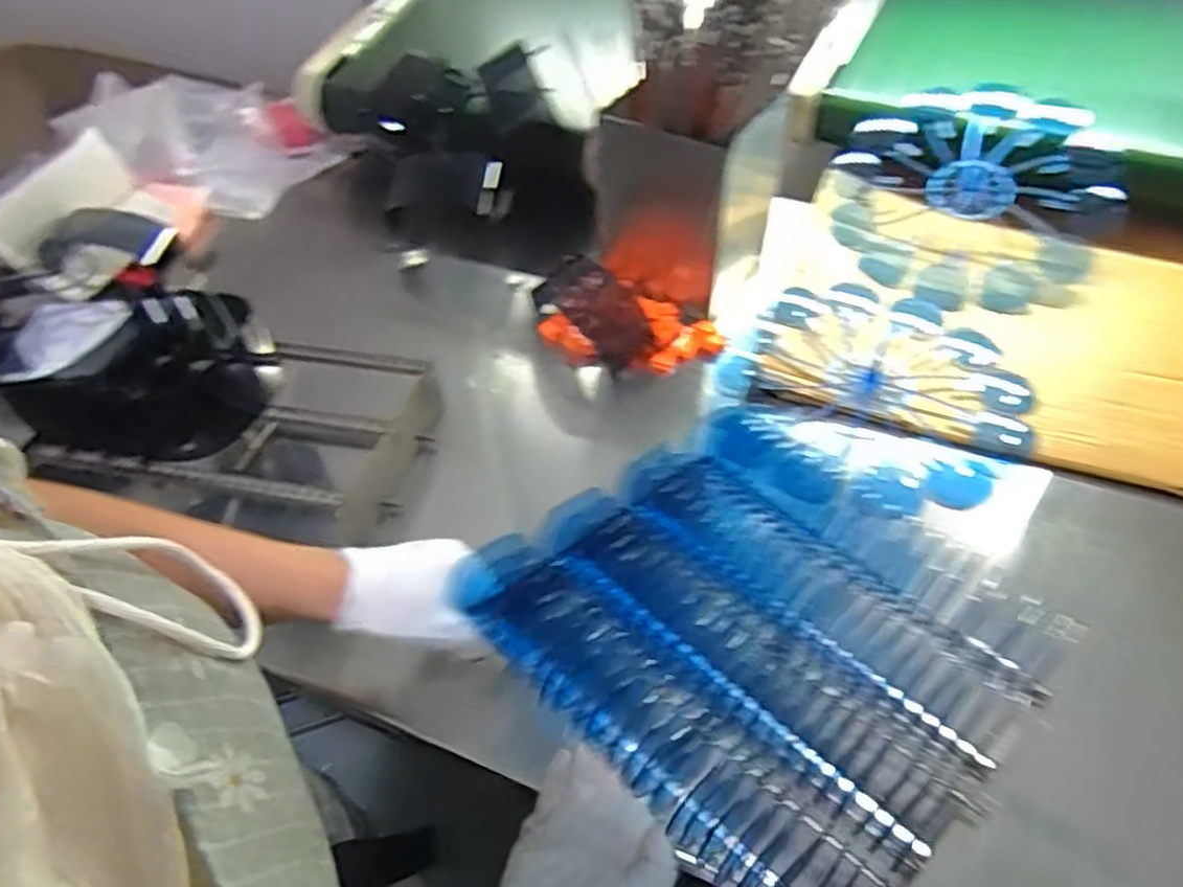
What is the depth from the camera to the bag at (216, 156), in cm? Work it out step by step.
Edge pixels: (99, 74), (330, 169)
Physical size across the line of sight ≈ 35.1 cm
Size in the image = √((330 - 99)² + (169 - 74)²) = 250 px
Focal length ≈ 750 px
Depth = focal length · physical size / size in the image = 750 · 35.1 / 250 = 105.3 cm
